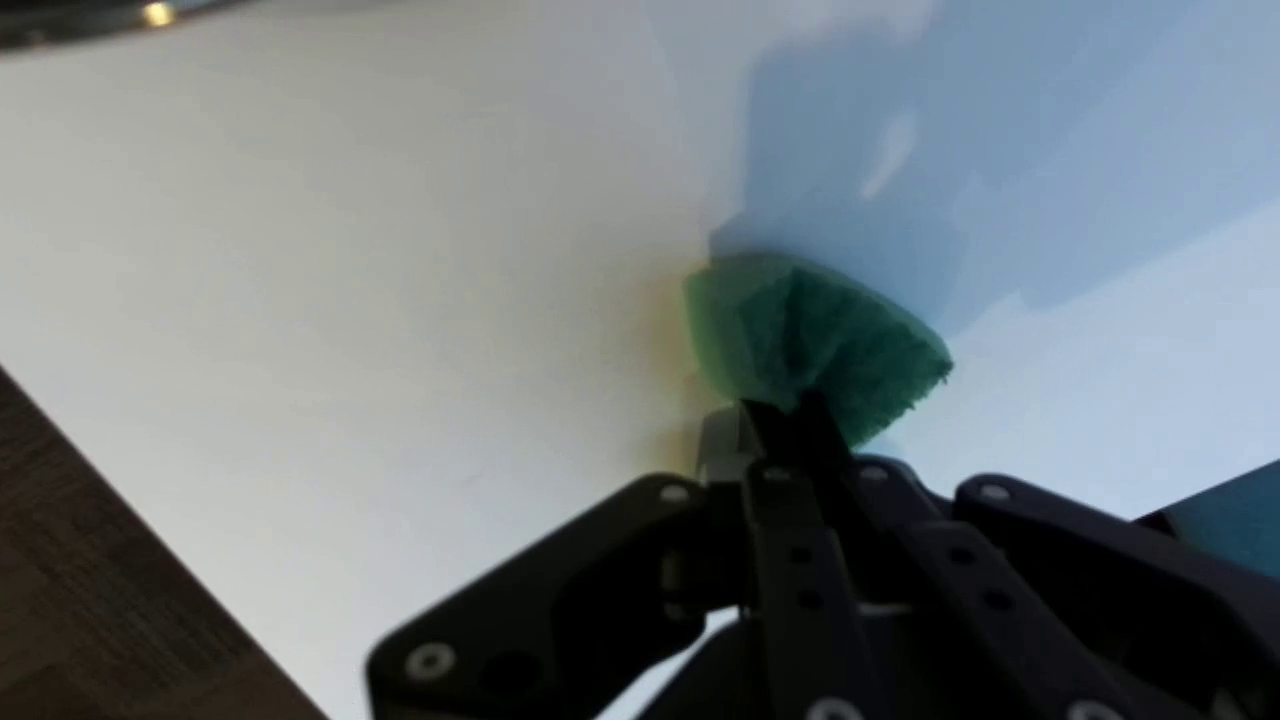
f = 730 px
1. Determine whether the sponge is narrower than 2 centimetres.
nope
2. how long is the sponge actually, not in the image
Use centimeters. Reply in plain English.
It comes to about 5.9 centimetres.
3. What's the range from the camera to the white tabletop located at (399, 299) (centimeters)? Reply in plain English.
That's 16.3 centimetres.
